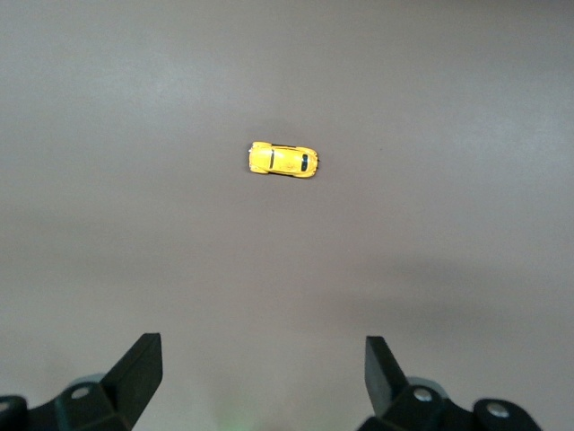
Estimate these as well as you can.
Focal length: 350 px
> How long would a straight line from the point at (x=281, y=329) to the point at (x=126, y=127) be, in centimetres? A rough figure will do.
43 cm
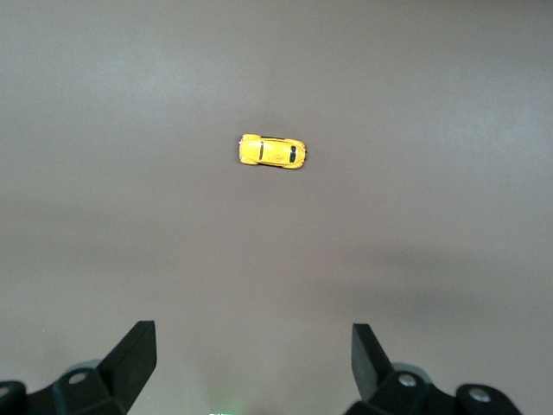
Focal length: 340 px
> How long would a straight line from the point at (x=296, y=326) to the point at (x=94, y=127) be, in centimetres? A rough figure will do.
49 cm
